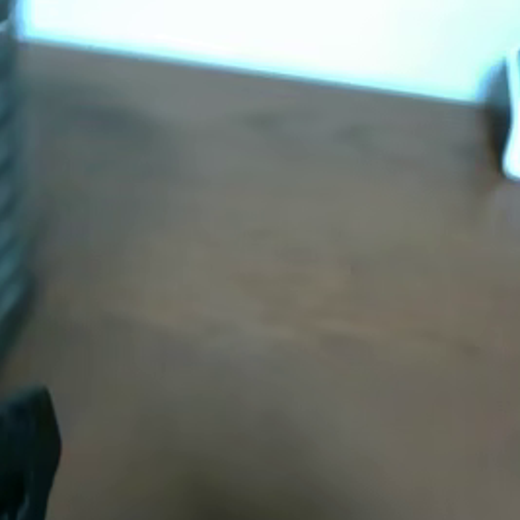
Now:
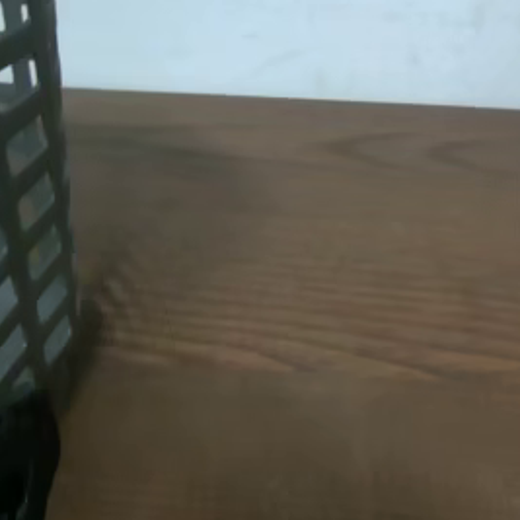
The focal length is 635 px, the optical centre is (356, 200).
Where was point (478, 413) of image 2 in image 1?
[353, 368]
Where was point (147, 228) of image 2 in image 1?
[79, 191]
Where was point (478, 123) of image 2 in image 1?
[387, 108]
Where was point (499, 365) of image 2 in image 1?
[375, 330]
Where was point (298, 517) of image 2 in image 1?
[204, 444]
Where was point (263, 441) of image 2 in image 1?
[178, 384]
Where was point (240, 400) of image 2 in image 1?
[160, 350]
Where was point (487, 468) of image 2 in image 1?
[355, 411]
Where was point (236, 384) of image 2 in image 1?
[157, 337]
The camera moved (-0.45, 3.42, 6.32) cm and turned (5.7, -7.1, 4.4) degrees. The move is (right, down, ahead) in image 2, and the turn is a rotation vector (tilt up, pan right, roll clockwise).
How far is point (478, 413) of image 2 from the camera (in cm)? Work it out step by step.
Same point in image 1: (353, 368)
Lens distortion: small
Corrected for the turn = (353, 368) rotated by (-5.7, 7.1, -4.4) degrees = (449, 436)
Shift in x = 449 - 478 = -29 px
Pixels from centre = 449 - 356 = 93 px
Depth = (focal length · move right - pixels from centre · move ahead) / shift = (635 · (-0.45) - 93 · 6.32) / (-29) = (-285.75 - 587.76) / (-29) = -873.51 / (-29) = 30.1 cm
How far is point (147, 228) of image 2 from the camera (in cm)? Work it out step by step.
Same point in image 1: (79, 191)
Lens distortion: small
Corrected for the turn = (79, 191) rotated by (-5.7, 7.1, -4.4) degrees = (170, 271)
Shift in y = 271 - 228 = 43 px
Pixels from centre = 271 - 200 = 71 px
Depth = (focal length · move down - pixels from centre · move ahead) / shift = (635 · 3.42 - 71 · 6.32) / 43 = (2171.7 - 448.72) / 43 = 1722.98 / 43 = 40.1 cm
